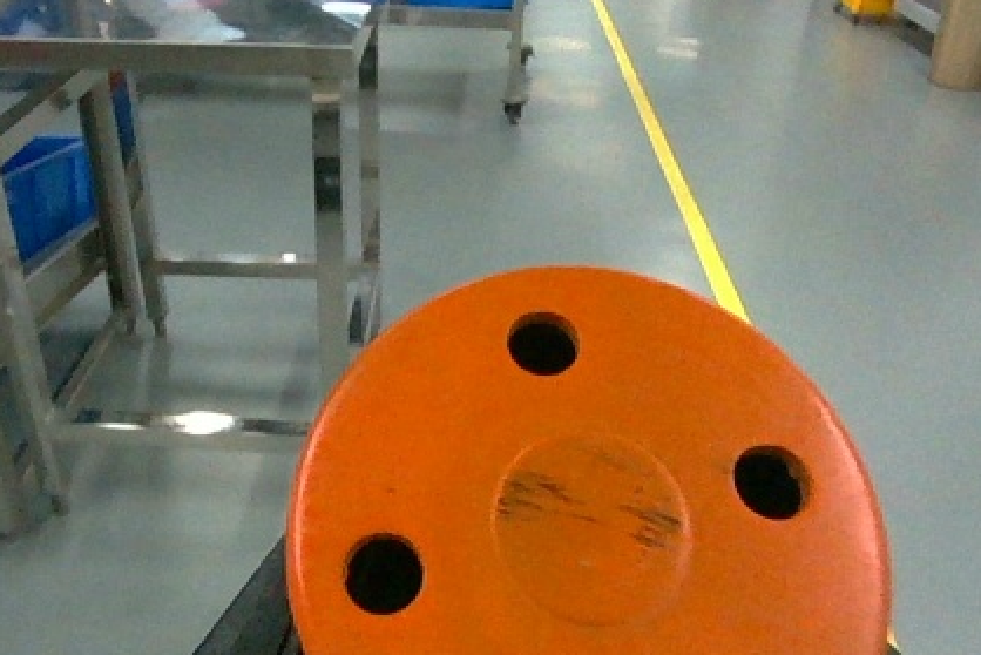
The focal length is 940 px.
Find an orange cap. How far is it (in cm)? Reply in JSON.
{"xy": [587, 527], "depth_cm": 6.7}
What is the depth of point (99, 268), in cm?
195.4
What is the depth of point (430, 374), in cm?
7.0
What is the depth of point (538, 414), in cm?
6.8
